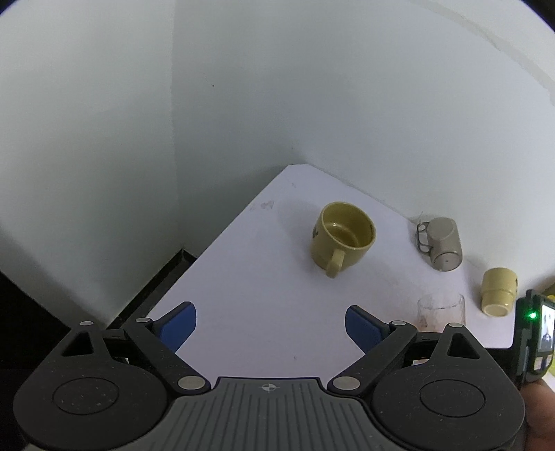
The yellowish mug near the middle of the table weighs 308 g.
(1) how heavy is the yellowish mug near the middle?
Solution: 308 g
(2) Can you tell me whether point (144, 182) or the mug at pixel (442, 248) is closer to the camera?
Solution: mug at pixel (442, 248)
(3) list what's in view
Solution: A black gripper, a pale tabletop and several mugs in different colours.
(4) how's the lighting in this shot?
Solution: It's dim on the left and bottom left, with brighter light on the tabletop.
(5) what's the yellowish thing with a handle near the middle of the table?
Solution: a mug
